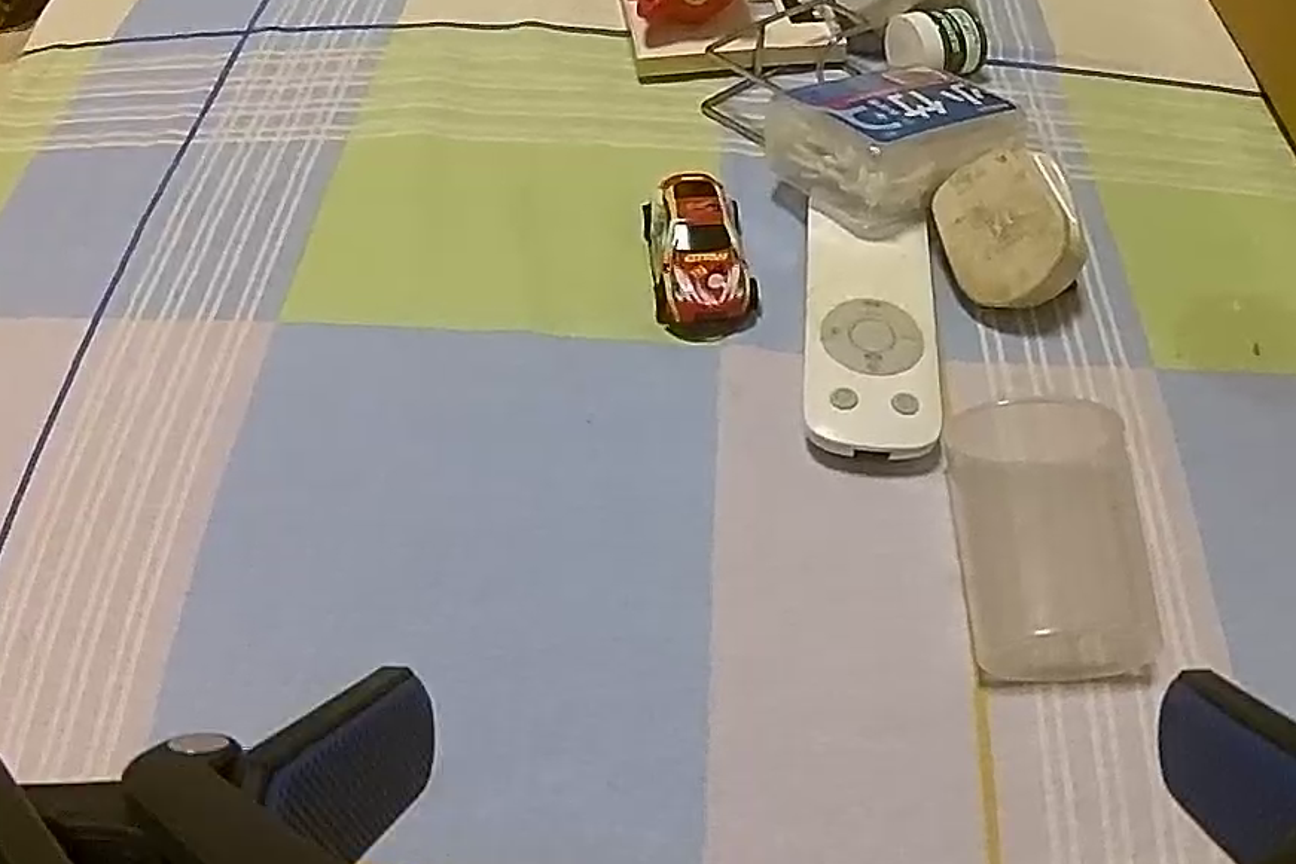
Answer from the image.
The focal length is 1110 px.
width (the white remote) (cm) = 3.9
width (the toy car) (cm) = 2.9
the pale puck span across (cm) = 4.7
